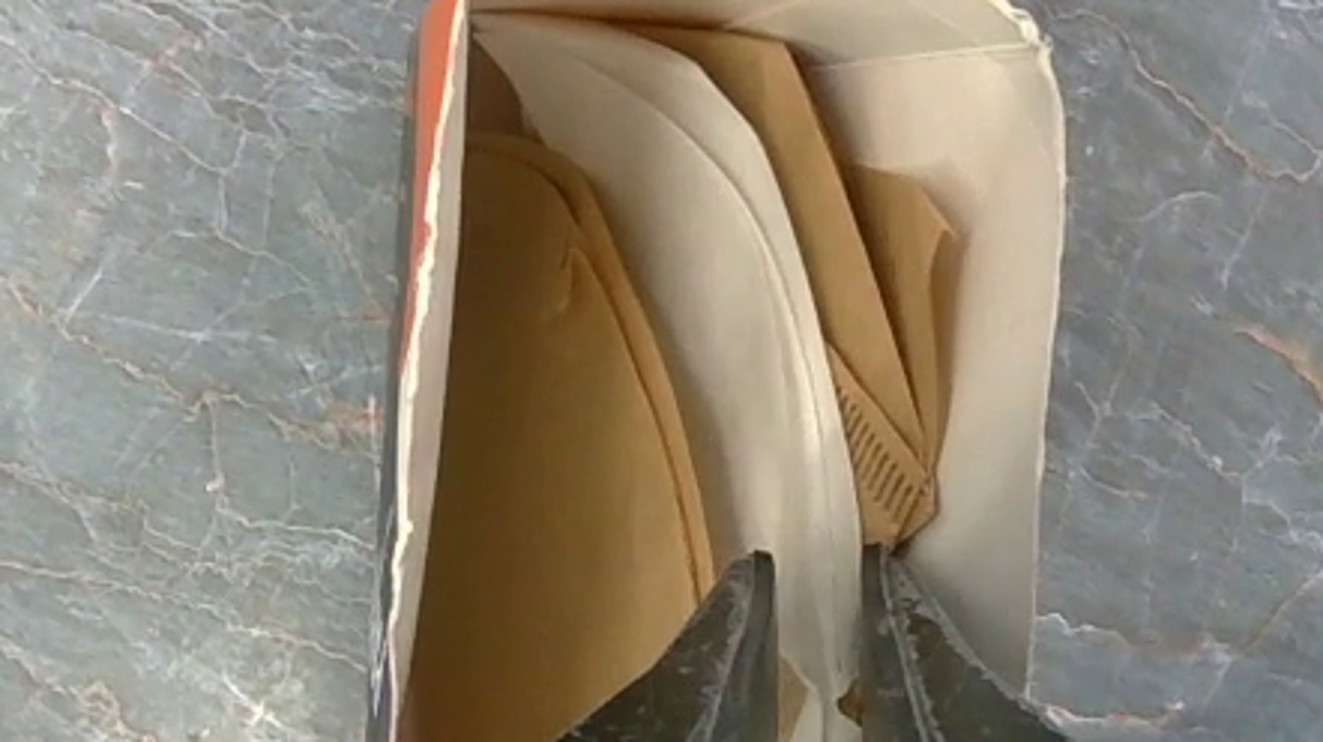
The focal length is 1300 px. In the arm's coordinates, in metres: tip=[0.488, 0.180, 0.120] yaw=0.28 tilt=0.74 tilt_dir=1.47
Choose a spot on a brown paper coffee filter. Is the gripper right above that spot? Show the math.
Brown paper coffee filter: pixel (570, 566)
Going straight down, the gripper lands at: (782, 547)
Gap right in the image: about -0.023 m
Gap up in the image: about -0.010 m
Image right, in the arm's axes = (cos(yaw), sin(yaw)) = (cos(0.28), sin(0.28)) = (0.961, 0.276)
Image up, in the arm's axes = (-sin(yaw), cos(yaw)) = (-0.276, 0.961)
Move = gap right * image right + gap up * image up = -0.023 * (0.961, 0.276) + (-0.010) * (-0.276, 0.961) = (-0.019, -0.016) m
New position = tip + move = (0.488, 0.180) + (-0.019, -0.016) = (0.469, 0.164) m
Distance to move = sqrt((-0.019)^2 + (-0.016)^2) = 0.025 m
Lined up (within 0.02 m)? 0.025 >= 0.02, so no
